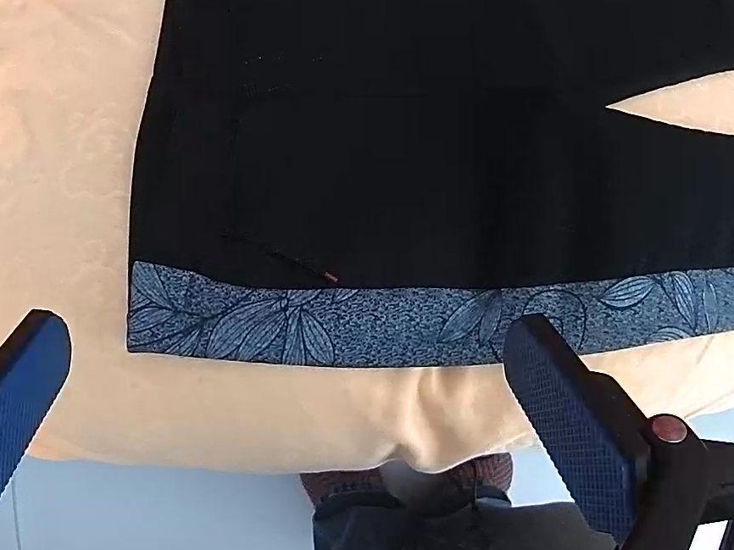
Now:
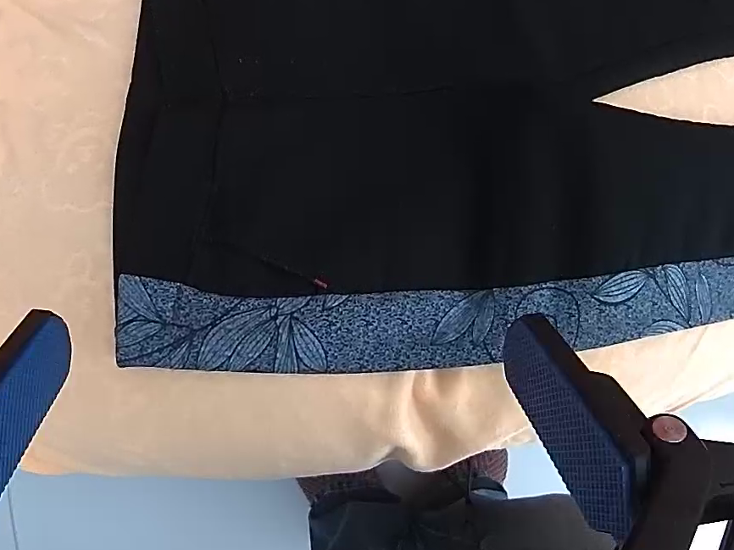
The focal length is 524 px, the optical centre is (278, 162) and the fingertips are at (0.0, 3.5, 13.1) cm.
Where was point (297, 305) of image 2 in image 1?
[307, 298]
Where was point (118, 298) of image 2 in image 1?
[131, 285]
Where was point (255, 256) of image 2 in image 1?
[267, 248]
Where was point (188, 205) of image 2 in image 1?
[204, 196]
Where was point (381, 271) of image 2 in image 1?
[391, 267]
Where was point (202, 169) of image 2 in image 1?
[218, 162]
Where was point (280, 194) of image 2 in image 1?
[295, 188]
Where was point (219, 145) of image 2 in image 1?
[236, 138]
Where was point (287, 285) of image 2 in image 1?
[298, 277]
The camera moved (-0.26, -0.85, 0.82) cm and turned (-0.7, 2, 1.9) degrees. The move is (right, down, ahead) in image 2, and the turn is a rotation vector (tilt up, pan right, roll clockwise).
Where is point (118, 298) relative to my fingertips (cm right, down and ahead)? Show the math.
Same point in image 1: (131, 285)
Lens distortion: too large to triangulate
Depth by eye ≈ 35.3 cm
Right of the camera ≈ -11.5 cm
Down from the camera ≈ 9.7 cm
From the fingertips = (right, down, depth) - fingertips = (-11.5, 9.7, 35.3) - (0.0, 3.5, 13.1) = (-11.5, 6.2, 22.2) cm
If I closed now, would that point be between the fingertips? no
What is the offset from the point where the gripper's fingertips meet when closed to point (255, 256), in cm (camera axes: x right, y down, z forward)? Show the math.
Same point in image 1: (267, 248)
Lens distortion: small
Without the rotation = (267, 248) rotated by (0.7, -2, -1.9) degrees = (251, 242)
Parallax in y = 242 - 256 = -14 px
Pixels from centre = 242 - 162 = 80 px
Depth = (focal length * move down - pixels from centre * move ahead) / parallax = (524 * (-0.85) - 80 * 0.82) / (-14) = (-445.4 - 65.6) / (-14) = -511 / (-14) = 36.5 cm
Right of the camera = (x - centre x) * depth / focal length = (255 - 278) * 36.5 / 524 = -1.6 cm
Down from the camera = (y - centre y) * depth / focal length = (256 - 162) * 36.5 / 524 = 6.5 cm
From the fingertips = (right, down, depth) - fingertips = (-1.6, 6.5, 36.5) - (0.0, 3.5, 13.1) = (-1.6, 3.0, 23.4) cm
If I closed now, would that point be between the fingertips? no
